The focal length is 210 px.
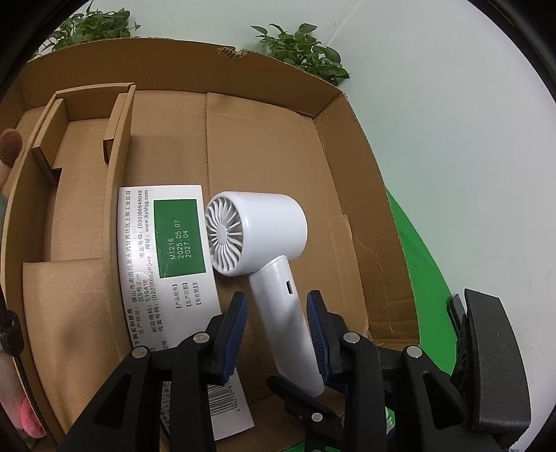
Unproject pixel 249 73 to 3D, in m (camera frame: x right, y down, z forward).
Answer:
(-0.035, -0.207, 0.203)

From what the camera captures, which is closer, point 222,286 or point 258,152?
point 222,286

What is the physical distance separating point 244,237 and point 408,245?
1.526 feet

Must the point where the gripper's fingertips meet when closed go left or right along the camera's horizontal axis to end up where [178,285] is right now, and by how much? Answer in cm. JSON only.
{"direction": "left", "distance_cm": 6.1}

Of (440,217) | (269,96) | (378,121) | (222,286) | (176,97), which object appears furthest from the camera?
(378,121)

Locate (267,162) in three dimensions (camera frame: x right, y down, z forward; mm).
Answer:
(-12, -87, 227)

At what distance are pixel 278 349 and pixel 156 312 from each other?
0.080 metres

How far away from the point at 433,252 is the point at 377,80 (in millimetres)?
653

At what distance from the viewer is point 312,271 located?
0.709ft

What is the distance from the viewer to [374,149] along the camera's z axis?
0.662 m

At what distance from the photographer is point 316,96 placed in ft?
0.852

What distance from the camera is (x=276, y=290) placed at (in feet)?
0.420

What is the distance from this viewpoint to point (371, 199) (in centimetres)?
23.5

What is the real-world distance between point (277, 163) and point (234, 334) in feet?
0.654

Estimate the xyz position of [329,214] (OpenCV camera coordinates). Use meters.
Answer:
(0.062, -0.033, 0.254)

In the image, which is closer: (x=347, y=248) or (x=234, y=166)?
(x=234, y=166)

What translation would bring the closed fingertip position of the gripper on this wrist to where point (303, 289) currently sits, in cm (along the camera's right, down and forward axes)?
(2.6, 1.2, 7.3)

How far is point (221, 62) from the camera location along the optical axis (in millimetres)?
176

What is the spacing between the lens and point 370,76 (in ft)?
1.961

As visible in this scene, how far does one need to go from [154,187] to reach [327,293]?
0.618 feet

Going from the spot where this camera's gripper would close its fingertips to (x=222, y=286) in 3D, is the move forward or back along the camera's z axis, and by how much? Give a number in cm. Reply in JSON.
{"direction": "forward", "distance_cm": 3.1}

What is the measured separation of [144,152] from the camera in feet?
0.514

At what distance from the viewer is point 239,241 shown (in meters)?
0.118

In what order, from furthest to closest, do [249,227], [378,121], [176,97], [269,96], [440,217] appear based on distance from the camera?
[378,121] > [440,217] > [269,96] > [176,97] > [249,227]

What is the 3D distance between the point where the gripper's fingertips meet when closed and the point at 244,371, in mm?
79

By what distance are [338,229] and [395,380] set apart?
209 mm

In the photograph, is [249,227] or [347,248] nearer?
[249,227]
